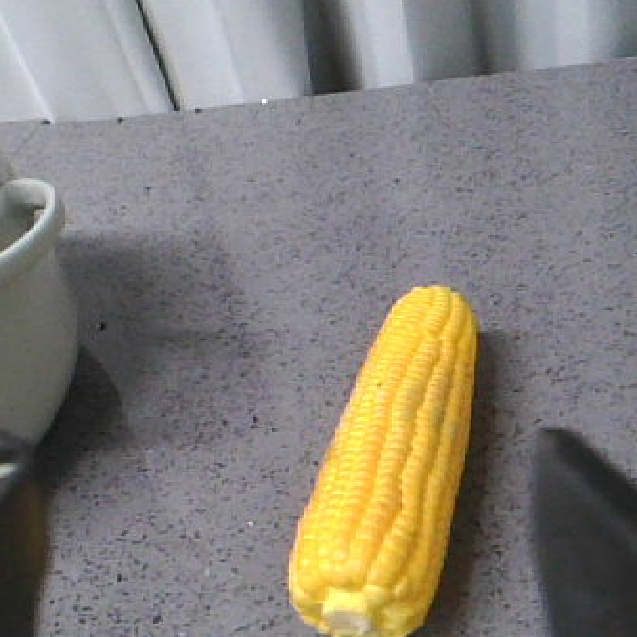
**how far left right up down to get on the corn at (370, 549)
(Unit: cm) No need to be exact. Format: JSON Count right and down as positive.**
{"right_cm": 3, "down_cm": 12}

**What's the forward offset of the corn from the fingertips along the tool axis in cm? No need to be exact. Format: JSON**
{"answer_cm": 14}

